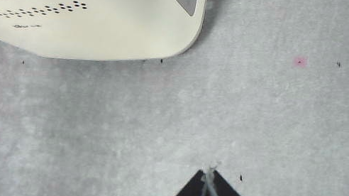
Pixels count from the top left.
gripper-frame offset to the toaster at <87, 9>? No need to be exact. 95 mm to the left / 58 mm up / 143 mm forward
